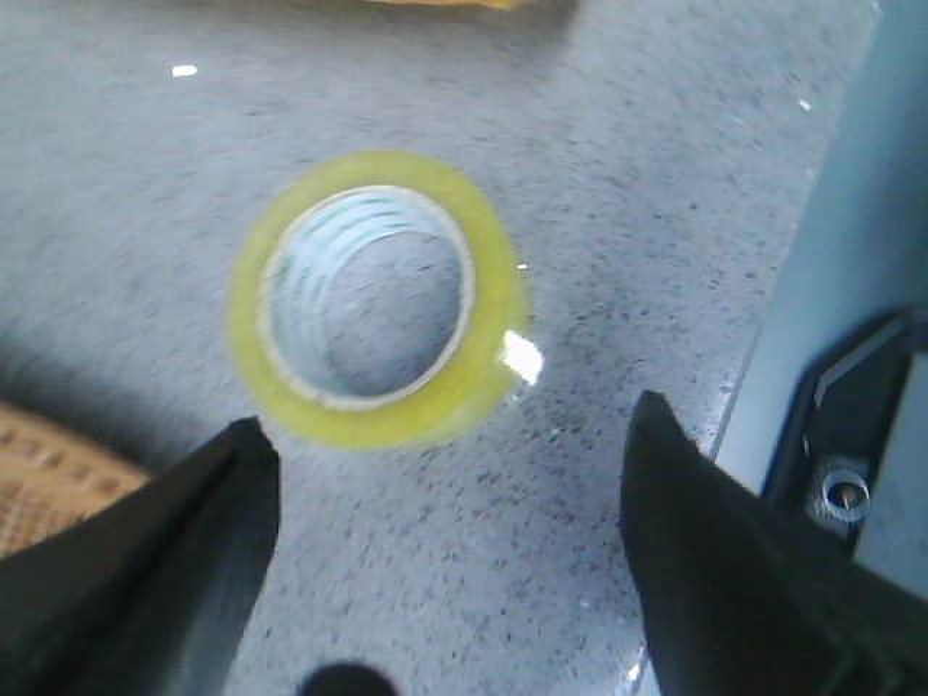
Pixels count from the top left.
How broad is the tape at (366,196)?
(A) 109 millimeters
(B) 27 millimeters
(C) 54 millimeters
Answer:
A
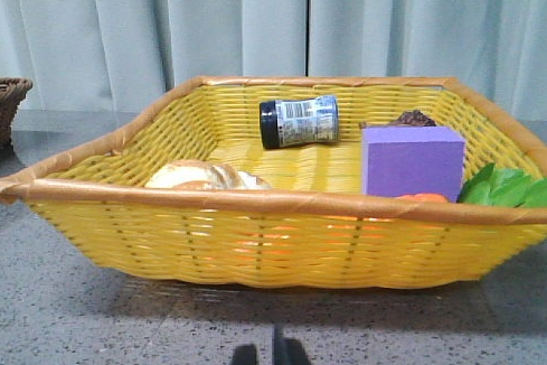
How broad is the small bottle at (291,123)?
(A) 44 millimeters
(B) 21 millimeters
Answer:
A
